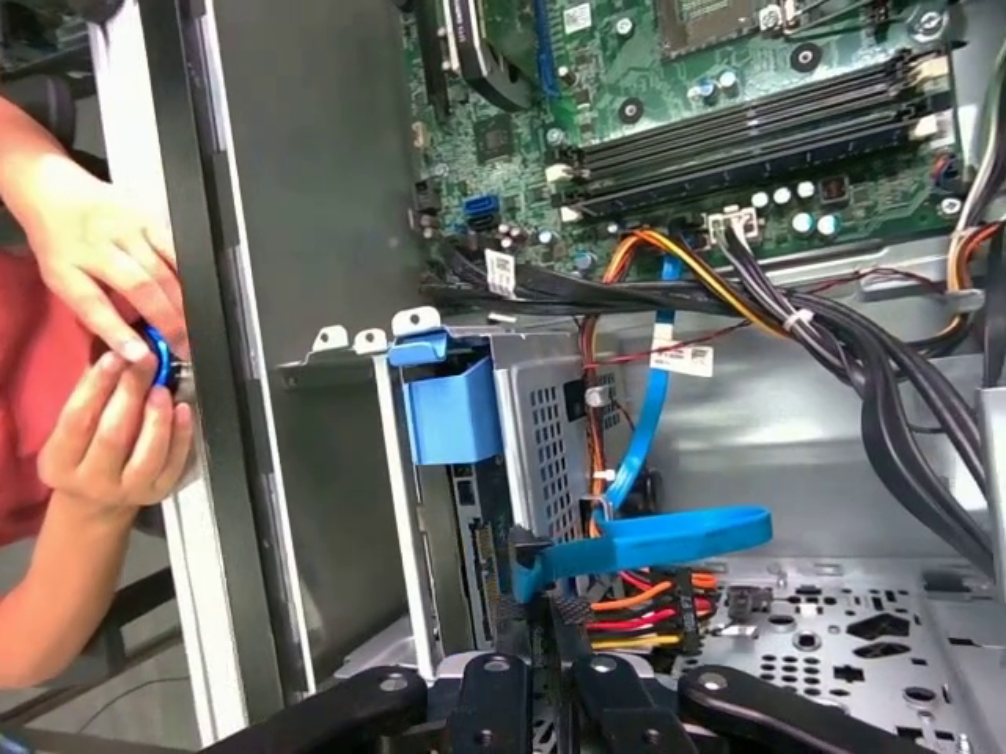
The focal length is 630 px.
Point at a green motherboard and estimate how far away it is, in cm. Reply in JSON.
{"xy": [657, 93], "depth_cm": 28.7}
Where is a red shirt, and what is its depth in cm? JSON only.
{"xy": [43, 341], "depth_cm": 66.2}
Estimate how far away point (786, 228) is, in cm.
26.7
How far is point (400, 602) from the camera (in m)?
0.285
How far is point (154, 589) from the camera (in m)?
0.833
